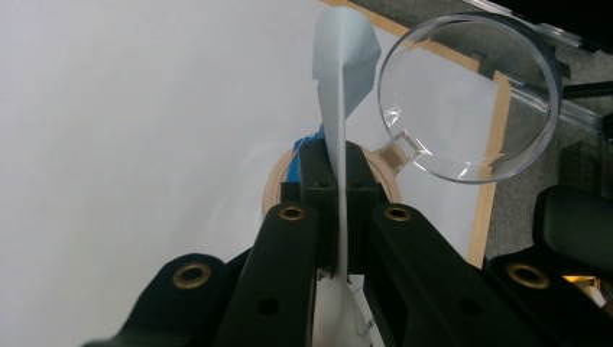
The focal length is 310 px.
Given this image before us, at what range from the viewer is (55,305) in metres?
0.216

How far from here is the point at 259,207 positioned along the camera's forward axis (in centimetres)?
26.2

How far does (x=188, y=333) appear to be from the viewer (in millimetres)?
48

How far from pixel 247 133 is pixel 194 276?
0.751ft

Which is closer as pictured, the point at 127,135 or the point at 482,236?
the point at 127,135

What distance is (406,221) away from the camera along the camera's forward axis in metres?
0.075

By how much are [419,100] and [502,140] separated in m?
0.042

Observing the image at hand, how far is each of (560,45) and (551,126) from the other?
1591 millimetres

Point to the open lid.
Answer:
[469,101]

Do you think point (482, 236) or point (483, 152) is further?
point (482, 236)

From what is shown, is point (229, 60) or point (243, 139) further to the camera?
point (229, 60)

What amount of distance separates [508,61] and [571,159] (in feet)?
4.332

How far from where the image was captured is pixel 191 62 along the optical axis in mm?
294

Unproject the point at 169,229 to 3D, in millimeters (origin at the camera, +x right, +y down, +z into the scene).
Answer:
(-107, 43, 245)

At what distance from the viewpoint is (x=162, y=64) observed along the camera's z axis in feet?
0.945

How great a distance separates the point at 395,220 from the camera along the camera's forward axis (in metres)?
0.075

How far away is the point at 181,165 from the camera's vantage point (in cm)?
26.2

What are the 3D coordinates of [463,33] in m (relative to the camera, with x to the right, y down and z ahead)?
(0.063, -0.056, 0.126)
